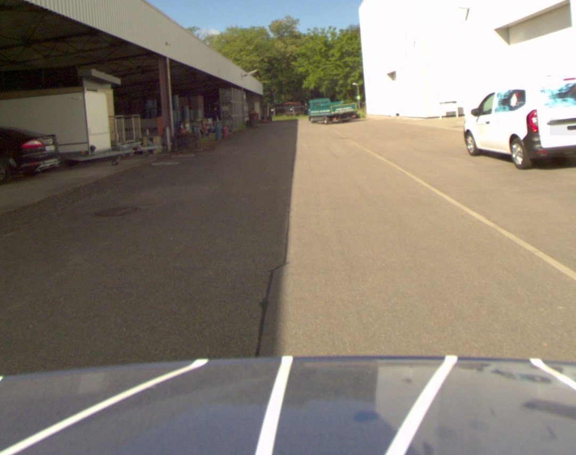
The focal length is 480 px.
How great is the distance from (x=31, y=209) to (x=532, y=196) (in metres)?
8.86

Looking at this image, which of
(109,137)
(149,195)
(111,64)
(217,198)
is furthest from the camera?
(111,64)

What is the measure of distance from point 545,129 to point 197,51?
63.4 feet

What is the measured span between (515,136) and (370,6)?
50128mm

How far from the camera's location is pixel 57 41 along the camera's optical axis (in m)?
18.6

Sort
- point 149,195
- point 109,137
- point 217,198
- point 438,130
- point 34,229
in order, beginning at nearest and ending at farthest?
1. point 34,229
2. point 217,198
3. point 149,195
4. point 109,137
5. point 438,130

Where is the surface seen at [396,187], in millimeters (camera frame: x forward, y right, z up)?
(9936, 2198, 856)

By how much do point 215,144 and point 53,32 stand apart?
9.15 m

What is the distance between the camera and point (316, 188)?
1010 cm

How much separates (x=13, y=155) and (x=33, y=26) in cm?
736

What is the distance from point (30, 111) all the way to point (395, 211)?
11.7 meters

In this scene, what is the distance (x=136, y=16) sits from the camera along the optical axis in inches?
579

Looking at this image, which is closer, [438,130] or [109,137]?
[109,137]

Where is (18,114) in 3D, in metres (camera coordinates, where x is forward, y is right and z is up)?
(14.13, -8.07, 3.37)

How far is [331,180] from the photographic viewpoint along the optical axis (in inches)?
441

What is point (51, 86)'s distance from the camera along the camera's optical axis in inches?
621

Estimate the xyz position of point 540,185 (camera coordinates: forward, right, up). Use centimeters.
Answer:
(891, 460, 81)

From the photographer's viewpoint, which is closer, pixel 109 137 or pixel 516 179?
pixel 516 179

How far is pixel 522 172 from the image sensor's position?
9554 mm

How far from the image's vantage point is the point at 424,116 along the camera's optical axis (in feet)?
115

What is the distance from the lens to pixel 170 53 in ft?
61.6

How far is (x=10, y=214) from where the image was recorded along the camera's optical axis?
28.8 ft
